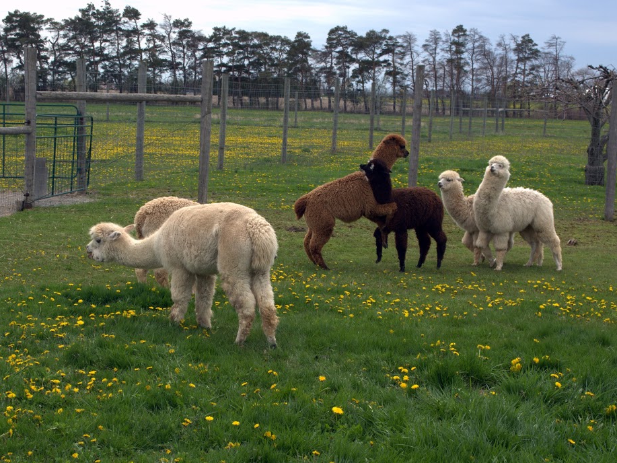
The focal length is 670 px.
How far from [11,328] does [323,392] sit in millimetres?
2887

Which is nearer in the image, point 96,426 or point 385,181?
point 96,426

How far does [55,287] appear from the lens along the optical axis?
738 cm

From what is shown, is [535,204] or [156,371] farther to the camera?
[535,204]

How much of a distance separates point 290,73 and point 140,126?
91.8 ft

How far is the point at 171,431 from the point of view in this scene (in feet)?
13.7

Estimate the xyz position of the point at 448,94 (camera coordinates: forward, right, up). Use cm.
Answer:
(5439, 1135, 1111)

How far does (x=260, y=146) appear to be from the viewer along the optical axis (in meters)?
24.7

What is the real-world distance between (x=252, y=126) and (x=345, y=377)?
18902 millimetres

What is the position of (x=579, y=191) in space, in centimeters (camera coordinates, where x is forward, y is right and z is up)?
(1849, 750, 111)

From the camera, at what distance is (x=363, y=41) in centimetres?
5681

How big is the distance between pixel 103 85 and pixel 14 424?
20717 millimetres

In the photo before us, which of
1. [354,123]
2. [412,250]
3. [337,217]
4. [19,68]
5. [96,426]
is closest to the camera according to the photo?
[96,426]

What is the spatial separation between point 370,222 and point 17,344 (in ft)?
32.9

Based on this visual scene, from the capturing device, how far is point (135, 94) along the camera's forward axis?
39.9ft

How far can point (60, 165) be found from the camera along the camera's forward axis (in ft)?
57.3

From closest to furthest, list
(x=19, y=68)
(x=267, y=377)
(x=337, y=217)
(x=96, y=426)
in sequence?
(x=96, y=426) < (x=267, y=377) < (x=337, y=217) < (x=19, y=68)

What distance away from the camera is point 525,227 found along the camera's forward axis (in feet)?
35.0

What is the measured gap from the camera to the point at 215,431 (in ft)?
13.4

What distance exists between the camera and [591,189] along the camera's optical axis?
61.9ft

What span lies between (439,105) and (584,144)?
2795 cm

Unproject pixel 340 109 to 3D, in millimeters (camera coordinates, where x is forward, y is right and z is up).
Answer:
(24438, 1175, 4439)
